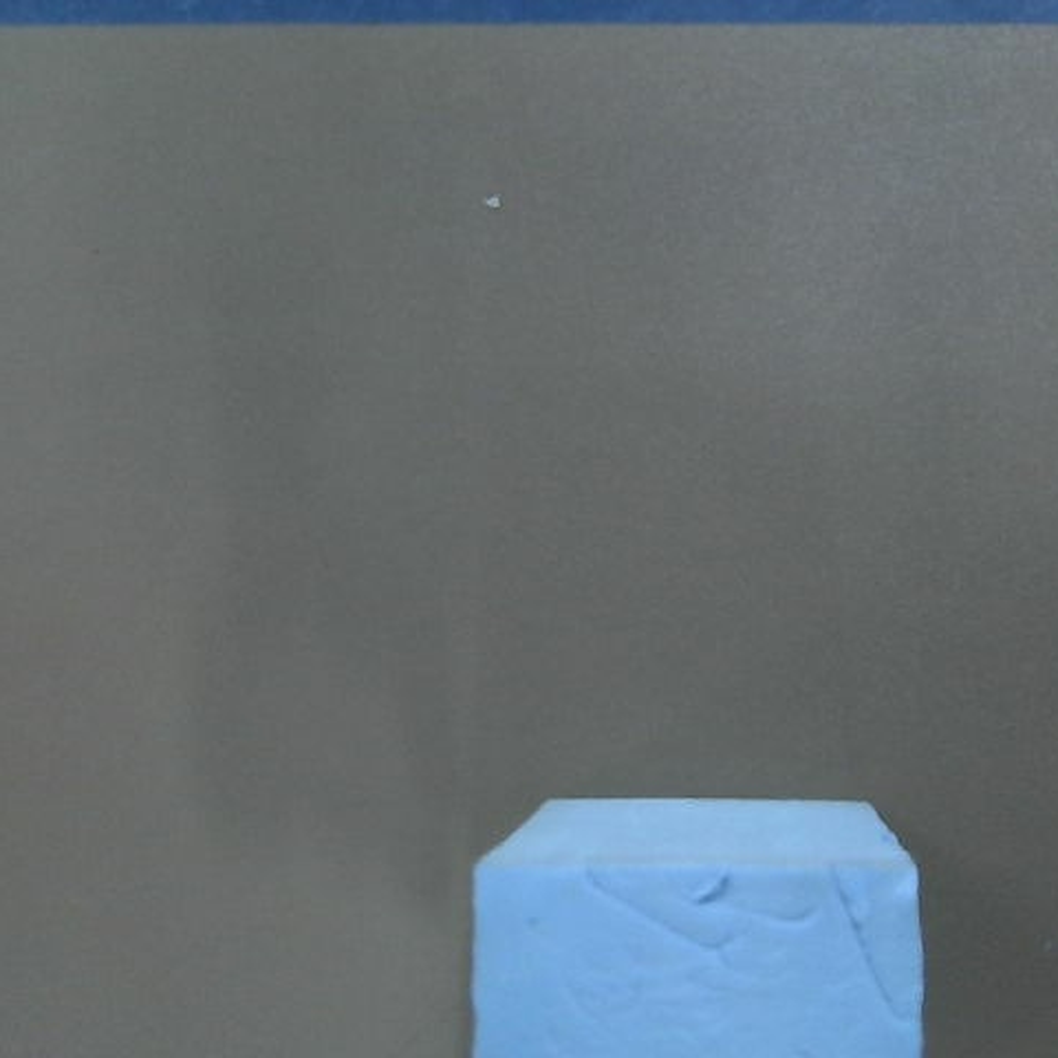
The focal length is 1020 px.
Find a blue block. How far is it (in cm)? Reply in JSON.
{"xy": [651, 926], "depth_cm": 13.7}
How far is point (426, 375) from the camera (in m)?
0.208
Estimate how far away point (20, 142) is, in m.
0.220
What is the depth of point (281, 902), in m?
0.200
